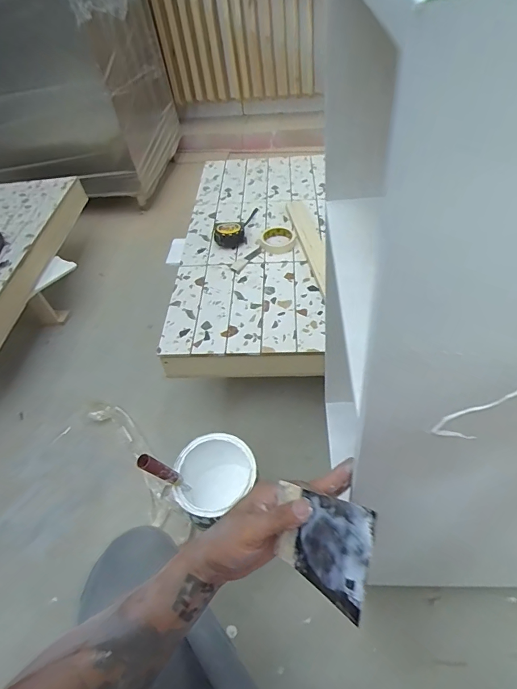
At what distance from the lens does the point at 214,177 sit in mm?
1432

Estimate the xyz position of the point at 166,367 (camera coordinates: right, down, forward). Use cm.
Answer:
(-21.1, 5.3, 93.8)

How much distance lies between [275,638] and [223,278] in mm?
790

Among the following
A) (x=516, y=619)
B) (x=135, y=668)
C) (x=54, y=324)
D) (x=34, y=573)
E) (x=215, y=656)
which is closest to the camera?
(x=135, y=668)

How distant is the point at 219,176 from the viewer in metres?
1.431

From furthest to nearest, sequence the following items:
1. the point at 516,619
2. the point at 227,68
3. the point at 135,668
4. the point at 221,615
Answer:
the point at 227,68, the point at 221,615, the point at 516,619, the point at 135,668

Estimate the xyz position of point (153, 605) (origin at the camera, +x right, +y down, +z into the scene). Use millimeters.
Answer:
(-100, 249, 391)

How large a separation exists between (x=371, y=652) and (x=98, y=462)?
29.79 inches

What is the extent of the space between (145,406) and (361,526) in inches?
36.43

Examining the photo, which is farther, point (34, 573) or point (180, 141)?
point (180, 141)

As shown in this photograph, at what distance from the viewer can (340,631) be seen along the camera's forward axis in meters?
0.759

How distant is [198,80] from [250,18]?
1.247 ft

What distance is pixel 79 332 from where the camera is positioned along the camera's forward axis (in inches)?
56.58

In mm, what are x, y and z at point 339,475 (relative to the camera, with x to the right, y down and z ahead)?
(84, 135, 423)

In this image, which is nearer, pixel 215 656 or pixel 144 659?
pixel 144 659

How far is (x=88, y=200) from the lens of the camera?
5.988 ft

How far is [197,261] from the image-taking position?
1109mm

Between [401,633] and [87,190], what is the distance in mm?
1884

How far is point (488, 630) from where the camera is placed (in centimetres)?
73.0

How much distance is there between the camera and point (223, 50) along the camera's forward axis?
206.5 centimetres

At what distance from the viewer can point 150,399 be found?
116.7 centimetres

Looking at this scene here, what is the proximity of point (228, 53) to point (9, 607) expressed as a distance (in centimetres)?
243.1

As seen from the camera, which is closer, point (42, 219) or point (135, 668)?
point (135, 668)
